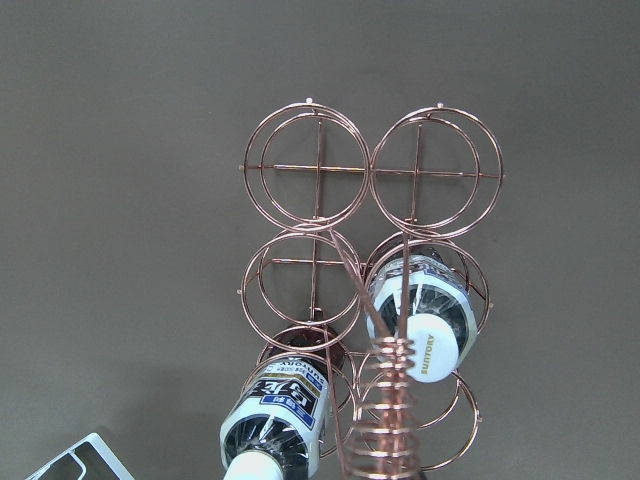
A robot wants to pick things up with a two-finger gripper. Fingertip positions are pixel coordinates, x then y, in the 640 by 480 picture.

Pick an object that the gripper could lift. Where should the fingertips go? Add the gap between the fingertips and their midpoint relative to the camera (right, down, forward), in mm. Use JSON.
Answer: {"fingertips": [[315, 210], [363, 281]], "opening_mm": 77, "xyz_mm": [17, 3, 415]}

